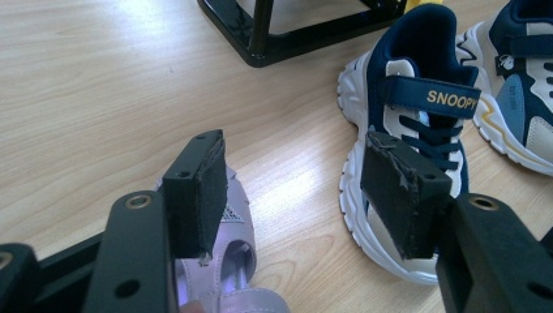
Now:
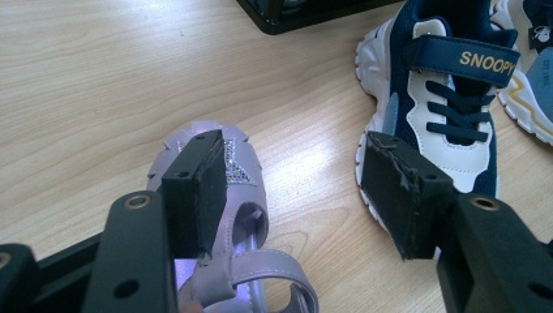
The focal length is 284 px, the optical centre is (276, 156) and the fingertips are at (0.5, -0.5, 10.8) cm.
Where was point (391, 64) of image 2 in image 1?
[368, 98]
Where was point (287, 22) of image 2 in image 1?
[271, 56]
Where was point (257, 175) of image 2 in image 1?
[244, 211]
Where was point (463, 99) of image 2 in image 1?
[434, 131]
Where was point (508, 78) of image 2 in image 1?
[472, 112]
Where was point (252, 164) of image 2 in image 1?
[239, 201]
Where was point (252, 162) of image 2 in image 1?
[239, 198]
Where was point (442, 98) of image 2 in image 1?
[414, 132]
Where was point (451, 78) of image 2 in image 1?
[423, 112]
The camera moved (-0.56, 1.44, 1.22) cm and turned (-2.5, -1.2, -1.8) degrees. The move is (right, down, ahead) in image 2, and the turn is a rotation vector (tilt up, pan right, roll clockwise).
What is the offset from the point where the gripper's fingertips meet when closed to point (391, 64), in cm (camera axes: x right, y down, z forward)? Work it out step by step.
Match in image 1: (368, 98)
Lens distortion: small
Corrected for the turn = (368, 98) rotated by (2.5, 1.2, 1.8) degrees = (378, 88)
Parallax in y = 88 - 64 = 24 px
Pixels from centre = 88 - 156 = -68 px
Depth = (focal length * move down - pixels from centre * move ahead) / parallax = (284 * 1.44 - (-68) * 1.22) / 24 = (408.96 - (-82.96)) / 24 = 491.92 / 24 = 20.5 cm
Right of the camera = (x - centre x) * depth / focal length = (391 - 276) * 20.5 / 284 = 8.3 cm
Down from the camera = (y - centre y) * depth / focal length = (64 - 156) * 20.5 / 284 = -6.6 cm
Offset = (right, down, depth) - fingertips = (8.3, -6.6, 20.5) - (0.5, -0.5, 10.8) = (7.8, -6.1, 9.7) cm
Would closing now pinch that exact spot? no
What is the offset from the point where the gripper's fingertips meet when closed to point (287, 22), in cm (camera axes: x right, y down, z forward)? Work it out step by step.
Match in image 1: (271, 56)
Lens distortion: small
Corrected for the turn = (271, 56) rotated by (2.5, 1.2, 1.8) degrees = (280, 42)
Parallax in y = 42 - 22 = 20 px
Pixels from centre = 42 - 156 = -114 px
Depth = (focal length * move down - pixels from centre * move ahead) / parallax = (284 * 1.44 - (-114) * 1.22) / 20 = (408.96 - (-139.08)) / 20 = 548.04 / 20 = 27.4 cm
Right of the camera = (x - centre x) * depth / focal length = (287 - 276) * 27.4 / 284 = 1.1 cm
Down from the camera = (y - centre y) * depth / focal length = (22 - 156) * 27.4 / 284 = -12.9 cm
Offset = (right, down, depth) - fingertips = (1.1, -12.9, 27.4) - (0.5, -0.5, 10.8) = (0.6, -12.4, 16.6) cm
Would closing now pinch that exact spot? no
